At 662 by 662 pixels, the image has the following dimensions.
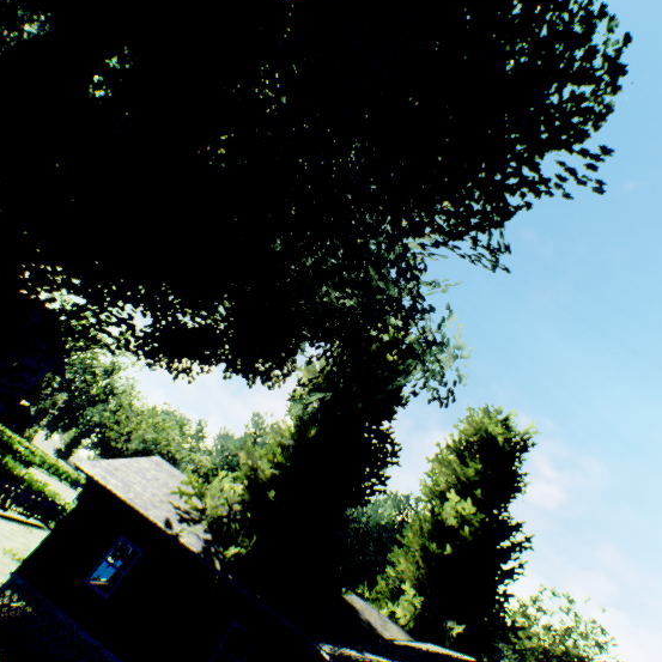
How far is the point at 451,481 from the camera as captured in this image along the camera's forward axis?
3096cm

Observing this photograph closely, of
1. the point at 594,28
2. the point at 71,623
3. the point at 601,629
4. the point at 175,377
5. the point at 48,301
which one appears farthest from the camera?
the point at 601,629

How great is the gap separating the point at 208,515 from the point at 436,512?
16.7 metres

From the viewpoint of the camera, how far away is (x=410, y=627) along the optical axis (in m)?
24.5

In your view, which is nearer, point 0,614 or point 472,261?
point 472,261

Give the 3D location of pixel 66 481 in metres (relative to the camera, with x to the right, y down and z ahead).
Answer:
(-53.38, 30.45, 80.24)

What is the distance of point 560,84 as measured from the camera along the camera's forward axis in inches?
386

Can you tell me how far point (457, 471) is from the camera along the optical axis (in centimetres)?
2913

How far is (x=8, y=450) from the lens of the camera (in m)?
48.9

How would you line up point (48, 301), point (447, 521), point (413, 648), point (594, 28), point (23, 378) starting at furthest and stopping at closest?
point (447, 521), point (413, 648), point (594, 28), point (23, 378), point (48, 301)

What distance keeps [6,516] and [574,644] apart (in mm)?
55930

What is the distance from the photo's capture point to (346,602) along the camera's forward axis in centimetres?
1717

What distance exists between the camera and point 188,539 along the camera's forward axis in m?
13.9

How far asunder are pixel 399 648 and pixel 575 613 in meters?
41.6

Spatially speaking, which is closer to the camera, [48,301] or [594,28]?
[48,301]

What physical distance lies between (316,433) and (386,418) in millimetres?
4751

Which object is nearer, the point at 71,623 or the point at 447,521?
the point at 71,623

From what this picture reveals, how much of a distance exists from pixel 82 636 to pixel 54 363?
68.1ft

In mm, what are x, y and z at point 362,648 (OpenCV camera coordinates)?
(925, 9225, 11436)

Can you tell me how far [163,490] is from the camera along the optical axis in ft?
54.9

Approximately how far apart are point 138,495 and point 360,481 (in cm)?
1004

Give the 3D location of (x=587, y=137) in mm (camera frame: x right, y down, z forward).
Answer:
(7062, -5336, 10162)

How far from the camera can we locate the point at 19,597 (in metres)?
13.1
